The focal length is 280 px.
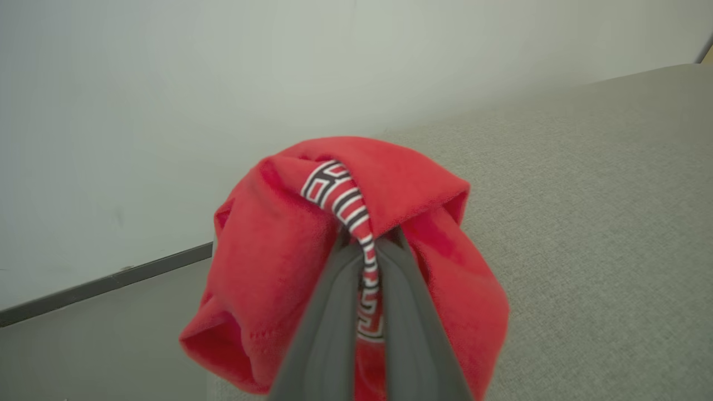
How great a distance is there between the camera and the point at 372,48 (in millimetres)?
488

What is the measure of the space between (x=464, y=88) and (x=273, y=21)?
42.0 cm

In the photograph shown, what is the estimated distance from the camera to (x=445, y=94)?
0.613 metres

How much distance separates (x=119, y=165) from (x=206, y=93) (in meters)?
0.222

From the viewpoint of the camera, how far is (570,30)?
1.908ft

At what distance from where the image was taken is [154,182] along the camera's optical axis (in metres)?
0.546

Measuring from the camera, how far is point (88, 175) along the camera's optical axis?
0.490 meters

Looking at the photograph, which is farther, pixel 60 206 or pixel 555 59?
pixel 555 59

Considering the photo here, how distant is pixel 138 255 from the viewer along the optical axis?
2.198ft

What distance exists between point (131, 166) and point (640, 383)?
27.80 inches

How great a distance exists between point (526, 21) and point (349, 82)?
37.2 centimetres

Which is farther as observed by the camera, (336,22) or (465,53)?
(465,53)

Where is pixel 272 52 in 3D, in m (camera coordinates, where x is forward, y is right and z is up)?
(0.443, -0.138, 0.237)

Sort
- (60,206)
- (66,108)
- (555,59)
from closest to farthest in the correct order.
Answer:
(66,108) → (60,206) → (555,59)

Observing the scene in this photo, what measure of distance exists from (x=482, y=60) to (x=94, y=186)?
2.656ft

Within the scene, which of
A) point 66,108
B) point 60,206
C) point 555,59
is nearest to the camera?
point 66,108

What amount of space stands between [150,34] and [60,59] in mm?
130

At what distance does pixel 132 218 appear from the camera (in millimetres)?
587

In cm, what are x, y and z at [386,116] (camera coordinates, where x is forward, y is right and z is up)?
(61.0, 6.5, 18.2)

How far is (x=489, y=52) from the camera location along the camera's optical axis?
0.563 m

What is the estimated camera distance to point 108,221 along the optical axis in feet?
1.884

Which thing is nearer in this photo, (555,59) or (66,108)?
(66,108)

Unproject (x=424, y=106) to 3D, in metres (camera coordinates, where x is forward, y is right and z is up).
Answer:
(0.617, 0.150, 0.207)
